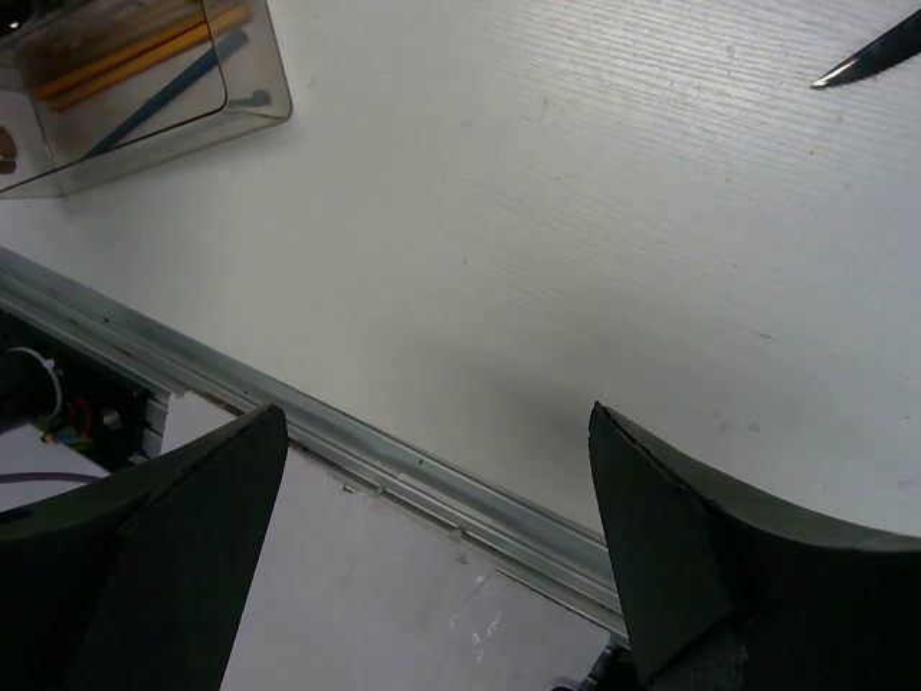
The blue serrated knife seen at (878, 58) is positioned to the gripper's right.
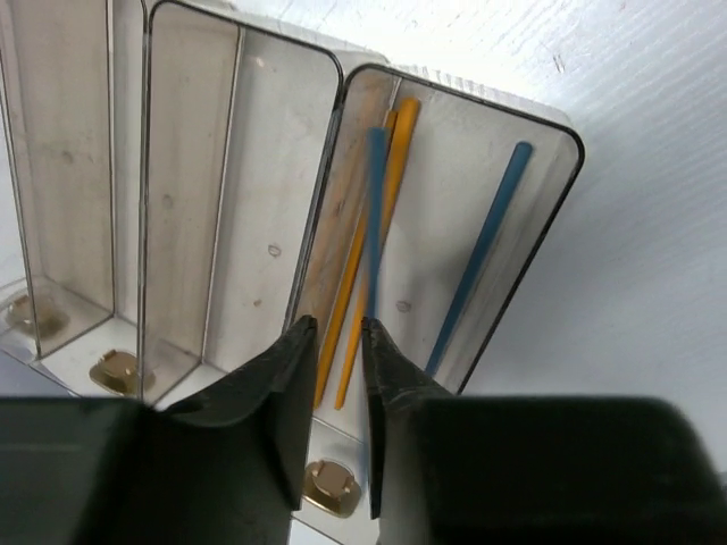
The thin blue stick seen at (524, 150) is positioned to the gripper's right.
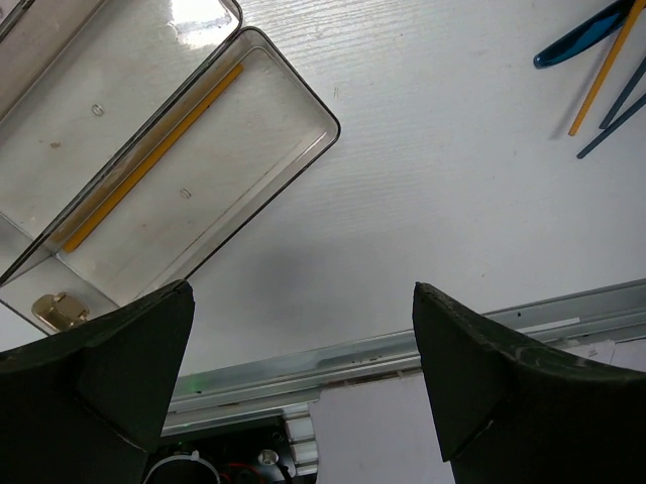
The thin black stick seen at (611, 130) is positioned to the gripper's right.
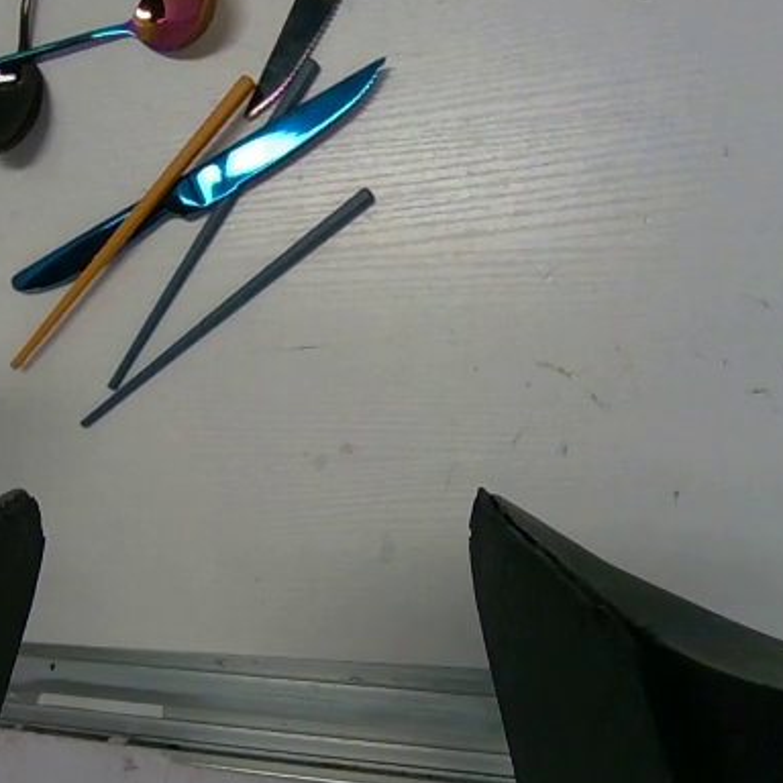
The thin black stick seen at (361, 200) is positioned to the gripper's right.
